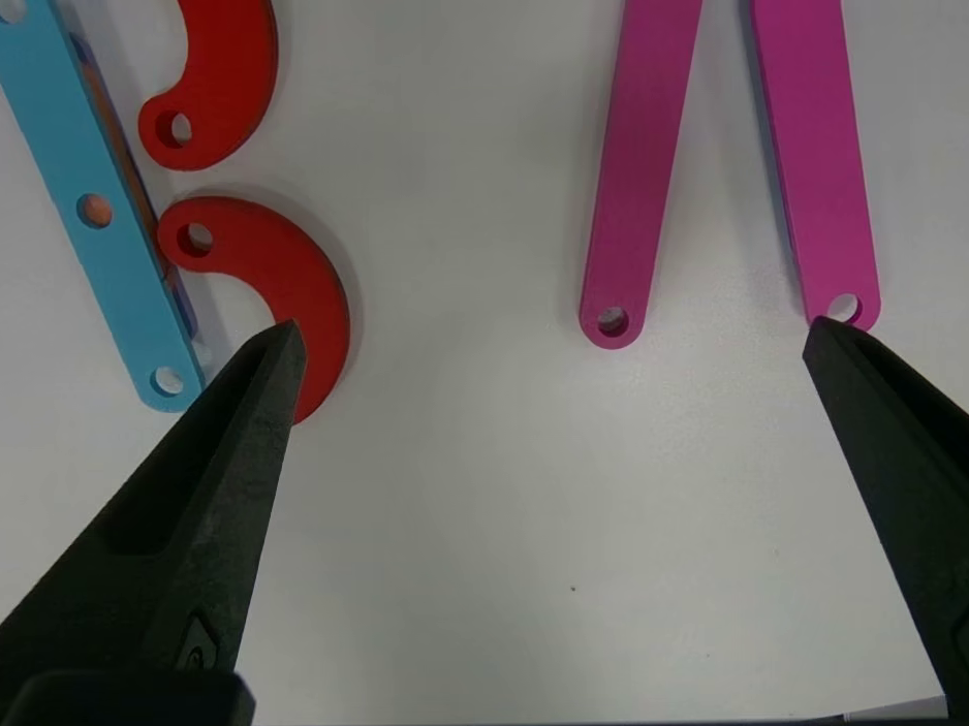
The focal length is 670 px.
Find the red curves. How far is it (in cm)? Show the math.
Position in the image: (269, 279)
Edge pixels: (199, 196), (339, 376)
Apparent span = √((339 − 199)² + (376 − 196)²) = 228 px
True span ≈ 6.2 cm
Depth = focal length × true span / apparent span = 670 × 6.2 / 228 = 18.2 cm
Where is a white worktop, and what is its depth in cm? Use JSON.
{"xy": [518, 516], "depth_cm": 22.1}
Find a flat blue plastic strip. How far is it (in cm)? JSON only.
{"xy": [89, 202], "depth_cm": 17.8}
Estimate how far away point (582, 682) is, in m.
0.245
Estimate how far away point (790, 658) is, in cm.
23.9
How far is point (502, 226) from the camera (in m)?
0.188
